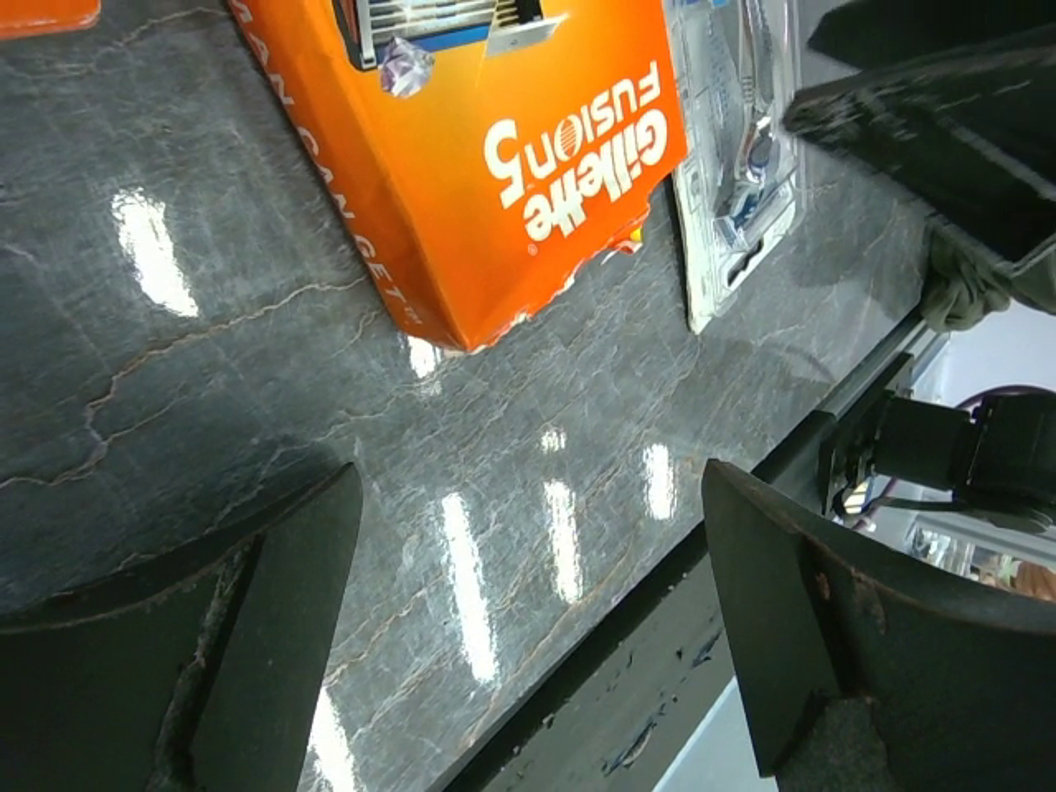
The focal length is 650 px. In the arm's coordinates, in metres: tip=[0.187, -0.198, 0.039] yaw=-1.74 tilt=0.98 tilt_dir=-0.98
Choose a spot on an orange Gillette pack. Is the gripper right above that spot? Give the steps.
Orange Gillette pack: pixel (492, 141)
Where the gripper would land: (435, 445)
Offset right in the picture: about 0.000 m
Offset up in the picture: about 0.074 m
Picture right, in the arm's axes = (cos(yaw), sin(yaw)) = (cos(-1.74), sin(-1.74)) = (-0.168, -0.986)
Picture up, in the arm's axes = (-sin(yaw), cos(yaw)) = (0.986, -0.168)
Move = offset right * picture right + offset up * picture up = 0.000 * (-0.168, -0.986) + 0.074 * (0.986, -0.168) = (0.073, -0.012) m
New position = tip + move = (0.187, -0.198) + (0.073, -0.012) = (0.260, -0.210) m
Length of the move = sqrt(0.073^2 + (-0.012)^2) = 0.074 m
Lined up (within 0.02 m)? 0.074 >= 0.02, so no
